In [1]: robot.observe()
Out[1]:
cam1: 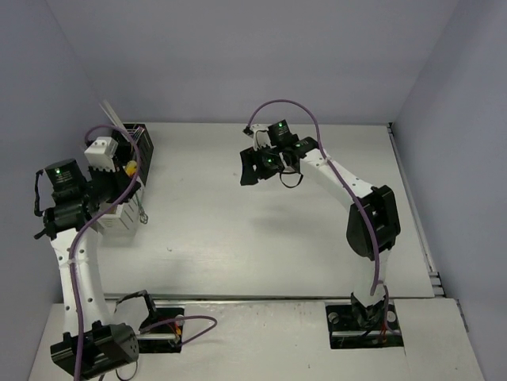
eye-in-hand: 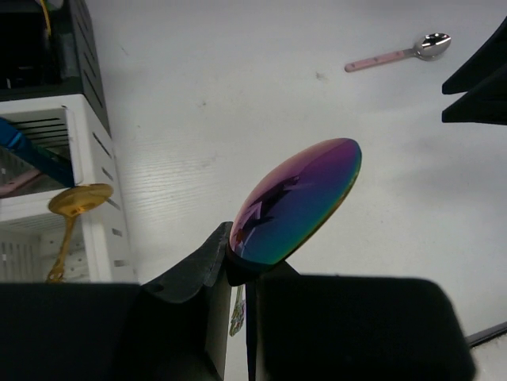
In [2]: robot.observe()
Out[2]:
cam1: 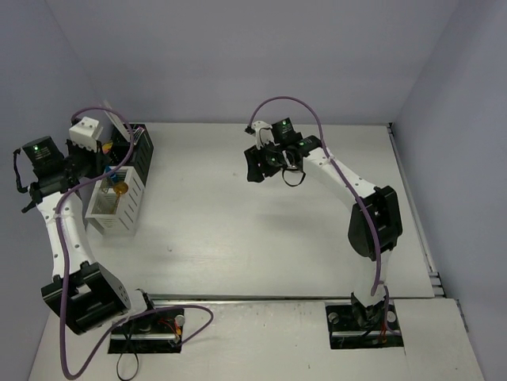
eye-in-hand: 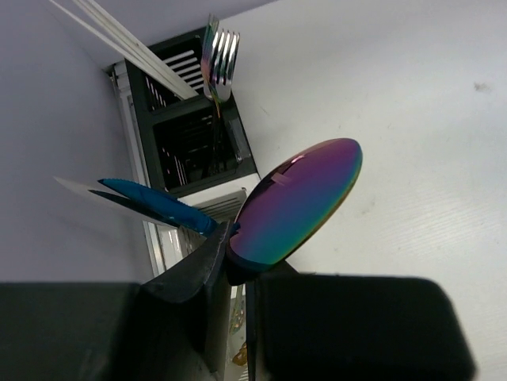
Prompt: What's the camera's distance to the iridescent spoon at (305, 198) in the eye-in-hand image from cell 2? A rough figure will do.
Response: 11 cm

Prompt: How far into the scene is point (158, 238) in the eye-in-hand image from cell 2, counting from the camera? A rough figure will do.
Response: 45 cm

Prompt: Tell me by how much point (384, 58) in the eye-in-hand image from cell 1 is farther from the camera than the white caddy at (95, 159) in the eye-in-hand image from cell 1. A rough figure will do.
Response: 23 cm

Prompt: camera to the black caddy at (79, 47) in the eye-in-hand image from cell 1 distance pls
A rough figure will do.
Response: 30 cm

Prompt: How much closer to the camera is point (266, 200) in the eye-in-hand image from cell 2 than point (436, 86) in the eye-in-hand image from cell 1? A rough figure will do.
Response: 42 cm

